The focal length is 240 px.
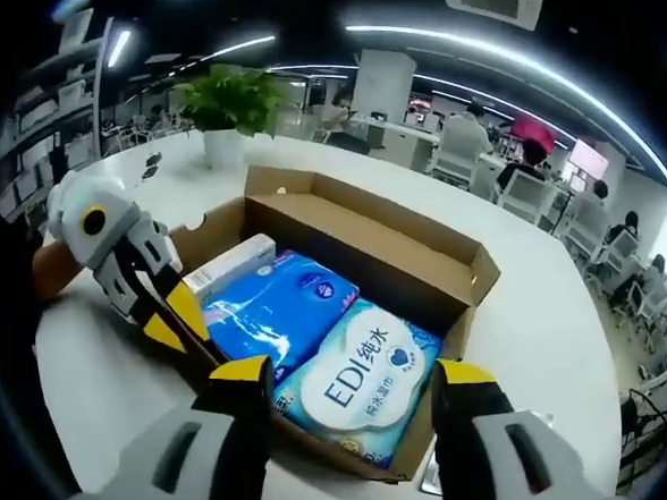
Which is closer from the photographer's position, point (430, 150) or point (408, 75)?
point (430, 150)

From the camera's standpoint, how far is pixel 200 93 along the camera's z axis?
455 millimetres

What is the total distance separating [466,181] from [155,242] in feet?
8.482

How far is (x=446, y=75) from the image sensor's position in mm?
3322

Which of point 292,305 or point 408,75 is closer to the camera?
point 292,305

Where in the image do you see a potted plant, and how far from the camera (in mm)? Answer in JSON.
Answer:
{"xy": [229, 104], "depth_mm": 496}

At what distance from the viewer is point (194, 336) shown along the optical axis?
0.147 metres

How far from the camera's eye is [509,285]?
1.151 ft

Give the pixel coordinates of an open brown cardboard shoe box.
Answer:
(377,235)

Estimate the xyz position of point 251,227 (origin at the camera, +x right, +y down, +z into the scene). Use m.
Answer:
(-0.103, -0.029, 0.287)

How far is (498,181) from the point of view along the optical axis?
170.6cm

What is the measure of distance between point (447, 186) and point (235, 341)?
0.838 m

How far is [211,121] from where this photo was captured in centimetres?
51.9

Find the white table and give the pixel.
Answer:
(552, 320)

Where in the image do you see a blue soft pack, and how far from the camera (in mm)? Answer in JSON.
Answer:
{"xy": [268, 308], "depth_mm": 188}

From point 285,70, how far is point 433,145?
12.596ft

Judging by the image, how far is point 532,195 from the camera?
5.142ft

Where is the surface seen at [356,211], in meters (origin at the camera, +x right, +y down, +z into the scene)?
(0.036, -0.060, 0.368)

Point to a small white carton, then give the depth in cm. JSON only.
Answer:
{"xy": [229, 263], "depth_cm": 21.7}

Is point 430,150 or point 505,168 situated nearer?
point 505,168

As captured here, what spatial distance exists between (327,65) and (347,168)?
15.712 feet

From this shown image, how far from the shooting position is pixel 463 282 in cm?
22.7
